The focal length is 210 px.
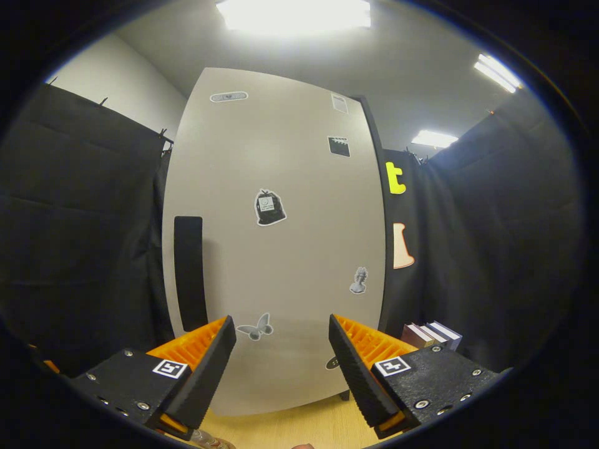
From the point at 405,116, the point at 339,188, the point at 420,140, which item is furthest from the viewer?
the point at 420,140

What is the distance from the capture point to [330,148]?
1.019 feet

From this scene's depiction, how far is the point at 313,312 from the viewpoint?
0.891 ft

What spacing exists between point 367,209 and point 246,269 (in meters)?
0.22

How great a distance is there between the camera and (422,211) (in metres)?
1.08

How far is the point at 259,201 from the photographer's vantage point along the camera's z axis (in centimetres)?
27.1

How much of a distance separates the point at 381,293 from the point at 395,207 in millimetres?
945

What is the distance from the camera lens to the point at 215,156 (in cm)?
25.6

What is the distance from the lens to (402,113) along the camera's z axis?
7.282 ft

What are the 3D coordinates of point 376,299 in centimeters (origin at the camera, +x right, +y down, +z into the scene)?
(13.9, 14.8, 31.4)

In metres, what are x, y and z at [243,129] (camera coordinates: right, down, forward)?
(-0.085, -0.170, 0.273)

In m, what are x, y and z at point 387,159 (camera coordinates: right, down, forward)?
(0.638, -0.528, 1.277)

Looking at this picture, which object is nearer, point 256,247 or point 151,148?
point 256,247

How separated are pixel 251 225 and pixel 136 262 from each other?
0.84 m

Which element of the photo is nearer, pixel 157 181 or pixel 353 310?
pixel 353 310

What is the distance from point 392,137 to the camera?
2872 millimetres

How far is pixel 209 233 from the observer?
245mm

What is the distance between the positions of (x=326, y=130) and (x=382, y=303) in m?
0.36

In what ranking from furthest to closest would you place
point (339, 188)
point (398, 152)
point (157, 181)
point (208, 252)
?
point (398, 152)
point (157, 181)
point (339, 188)
point (208, 252)

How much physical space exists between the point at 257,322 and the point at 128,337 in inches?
38.08

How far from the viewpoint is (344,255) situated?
0.29m

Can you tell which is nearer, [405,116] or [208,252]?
[208,252]

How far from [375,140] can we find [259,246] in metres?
0.32
